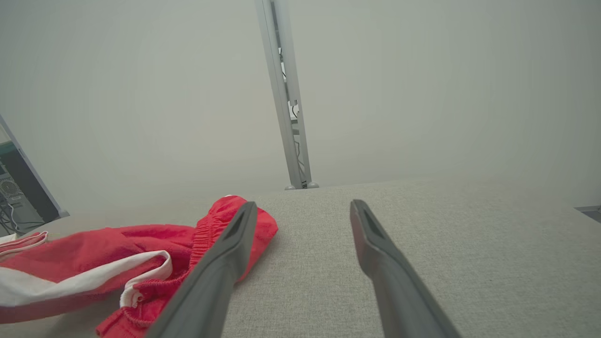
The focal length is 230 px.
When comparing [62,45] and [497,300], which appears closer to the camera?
[497,300]

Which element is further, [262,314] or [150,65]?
[150,65]

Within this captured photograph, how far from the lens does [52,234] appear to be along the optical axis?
0.42m

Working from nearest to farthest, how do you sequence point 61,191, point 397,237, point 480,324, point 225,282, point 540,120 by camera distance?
point 225,282
point 480,324
point 397,237
point 540,120
point 61,191

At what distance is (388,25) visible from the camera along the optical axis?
0.55 metres

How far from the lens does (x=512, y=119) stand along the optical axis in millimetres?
592

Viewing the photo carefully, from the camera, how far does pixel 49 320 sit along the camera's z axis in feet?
0.75

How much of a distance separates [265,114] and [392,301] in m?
0.64

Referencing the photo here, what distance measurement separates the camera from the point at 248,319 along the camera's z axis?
0.20 metres

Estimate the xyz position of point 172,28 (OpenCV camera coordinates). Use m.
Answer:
(-0.332, -0.364, 0.587)

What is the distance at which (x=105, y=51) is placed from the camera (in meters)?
0.61

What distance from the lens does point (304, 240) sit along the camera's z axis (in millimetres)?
288

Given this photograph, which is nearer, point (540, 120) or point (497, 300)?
point (497, 300)

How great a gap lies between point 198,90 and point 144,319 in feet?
1.95

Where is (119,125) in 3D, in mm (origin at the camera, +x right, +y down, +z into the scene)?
(-556, -132, 696)

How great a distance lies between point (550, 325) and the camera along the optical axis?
0.528 ft

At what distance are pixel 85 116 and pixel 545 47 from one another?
49.99 inches

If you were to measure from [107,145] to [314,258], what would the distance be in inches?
31.90

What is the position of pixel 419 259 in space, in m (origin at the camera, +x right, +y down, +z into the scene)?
(0.124, 0.095, 0.237)

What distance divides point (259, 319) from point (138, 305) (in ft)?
0.37

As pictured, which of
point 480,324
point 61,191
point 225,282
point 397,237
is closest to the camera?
point 225,282

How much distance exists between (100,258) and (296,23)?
60.2 cm

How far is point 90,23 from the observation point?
0.58 m
